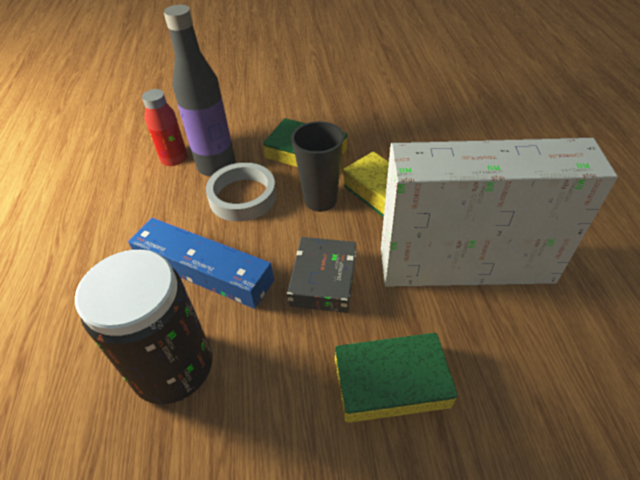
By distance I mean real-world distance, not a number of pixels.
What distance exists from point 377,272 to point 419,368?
0.147 metres

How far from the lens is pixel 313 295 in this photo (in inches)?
20.73

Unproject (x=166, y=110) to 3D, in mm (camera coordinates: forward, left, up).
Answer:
(669, 217, 183)

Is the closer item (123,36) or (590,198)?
(590,198)

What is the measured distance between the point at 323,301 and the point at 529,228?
0.757 ft

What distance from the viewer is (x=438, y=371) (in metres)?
0.461

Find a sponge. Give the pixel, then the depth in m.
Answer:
(393, 377), 0.458 m

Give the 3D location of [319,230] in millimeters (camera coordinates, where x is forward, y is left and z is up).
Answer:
(628, 1, 13)

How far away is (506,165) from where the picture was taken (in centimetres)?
44.8

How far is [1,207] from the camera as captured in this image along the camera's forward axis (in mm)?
680

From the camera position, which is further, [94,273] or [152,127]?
[152,127]

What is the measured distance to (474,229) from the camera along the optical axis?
0.488 metres

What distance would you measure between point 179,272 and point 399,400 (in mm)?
299

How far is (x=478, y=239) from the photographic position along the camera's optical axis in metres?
0.499

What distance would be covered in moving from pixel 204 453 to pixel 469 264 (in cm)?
33.8

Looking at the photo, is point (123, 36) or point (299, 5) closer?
point (123, 36)

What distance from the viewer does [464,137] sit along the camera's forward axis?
74.8 cm

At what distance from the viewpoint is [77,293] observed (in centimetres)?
39.0
